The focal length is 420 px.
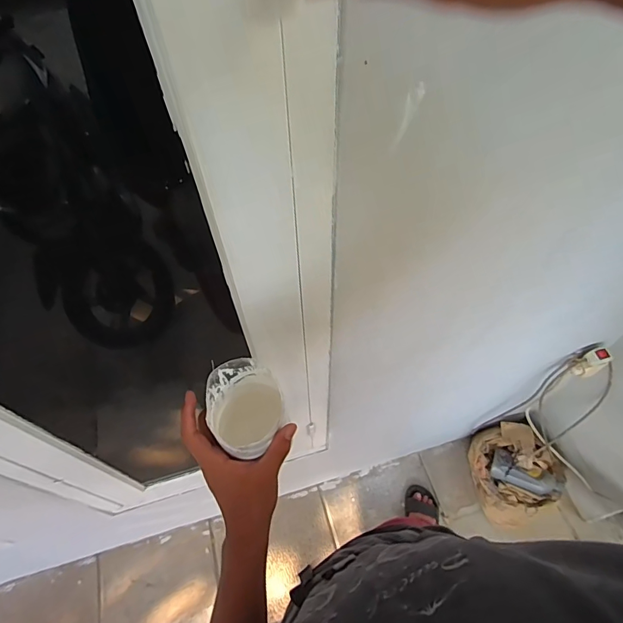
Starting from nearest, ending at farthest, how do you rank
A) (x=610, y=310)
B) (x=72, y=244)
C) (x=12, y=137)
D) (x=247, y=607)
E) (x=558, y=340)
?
1. (x=247, y=607)
2. (x=610, y=310)
3. (x=558, y=340)
4. (x=12, y=137)
5. (x=72, y=244)

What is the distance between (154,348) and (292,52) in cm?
188.8

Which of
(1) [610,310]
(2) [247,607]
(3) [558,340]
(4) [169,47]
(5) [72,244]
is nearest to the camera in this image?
(4) [169,47]

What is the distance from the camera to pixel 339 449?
167.0cm

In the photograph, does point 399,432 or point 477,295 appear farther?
point 399,432

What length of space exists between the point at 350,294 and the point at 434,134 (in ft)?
1.974

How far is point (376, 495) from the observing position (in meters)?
1.595

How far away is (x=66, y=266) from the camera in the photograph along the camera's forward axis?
1679 millimetres

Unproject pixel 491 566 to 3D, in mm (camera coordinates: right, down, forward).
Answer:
(127, 180, 299)

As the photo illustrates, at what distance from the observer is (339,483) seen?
163.6 centimetres

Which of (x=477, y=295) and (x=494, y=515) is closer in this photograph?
(x=477, y=295)

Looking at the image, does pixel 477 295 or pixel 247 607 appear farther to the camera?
pixel 477 295

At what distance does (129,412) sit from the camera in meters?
1.894

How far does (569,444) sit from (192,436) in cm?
151.5

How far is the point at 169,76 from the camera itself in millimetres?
301

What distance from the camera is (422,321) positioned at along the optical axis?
145.1cm

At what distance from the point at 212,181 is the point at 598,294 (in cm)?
103.9

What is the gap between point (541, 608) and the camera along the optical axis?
0.244 m

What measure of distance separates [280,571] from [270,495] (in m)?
1.204

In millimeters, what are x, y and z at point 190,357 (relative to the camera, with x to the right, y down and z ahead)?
(-608, 234, 2129)

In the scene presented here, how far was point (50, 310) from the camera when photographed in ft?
5.466

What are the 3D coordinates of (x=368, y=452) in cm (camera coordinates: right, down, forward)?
(22.3, 55.3, 166.6)

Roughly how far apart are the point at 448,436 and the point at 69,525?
55.68 inches
